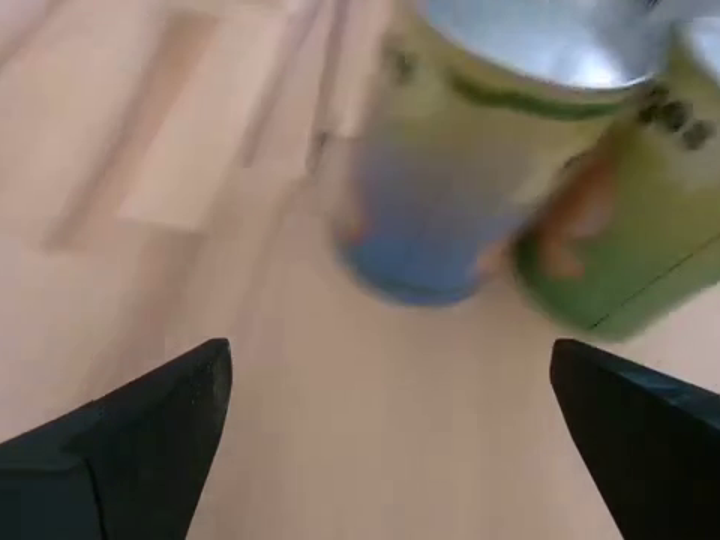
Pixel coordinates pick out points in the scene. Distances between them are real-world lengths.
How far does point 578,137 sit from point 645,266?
58 millimetres

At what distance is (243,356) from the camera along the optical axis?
0.207 metres

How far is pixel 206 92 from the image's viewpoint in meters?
0.290

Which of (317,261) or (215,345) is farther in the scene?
(317,261)

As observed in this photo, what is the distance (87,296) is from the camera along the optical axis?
0.207 meters

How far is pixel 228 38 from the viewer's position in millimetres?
323

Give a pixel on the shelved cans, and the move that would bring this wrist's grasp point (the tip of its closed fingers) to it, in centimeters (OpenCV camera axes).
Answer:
(479, 165), offset (2.0, -4.5, 1.3)

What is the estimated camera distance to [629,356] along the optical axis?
7.49 inches

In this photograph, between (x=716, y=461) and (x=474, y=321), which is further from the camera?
(x=474, y=321)

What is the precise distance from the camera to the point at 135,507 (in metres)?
0.066

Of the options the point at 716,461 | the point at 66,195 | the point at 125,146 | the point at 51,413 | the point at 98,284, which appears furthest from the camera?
the point at 125,146

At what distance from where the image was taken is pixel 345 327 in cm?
17.3

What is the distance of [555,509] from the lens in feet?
0.501

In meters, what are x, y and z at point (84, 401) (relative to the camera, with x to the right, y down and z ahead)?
(-0.106, 0.050, 0.184)

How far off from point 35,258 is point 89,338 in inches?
1.90

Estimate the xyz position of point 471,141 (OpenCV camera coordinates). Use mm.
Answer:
(27, -31, 117)

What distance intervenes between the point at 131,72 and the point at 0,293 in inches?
6.09

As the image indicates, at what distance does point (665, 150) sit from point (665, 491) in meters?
0.091
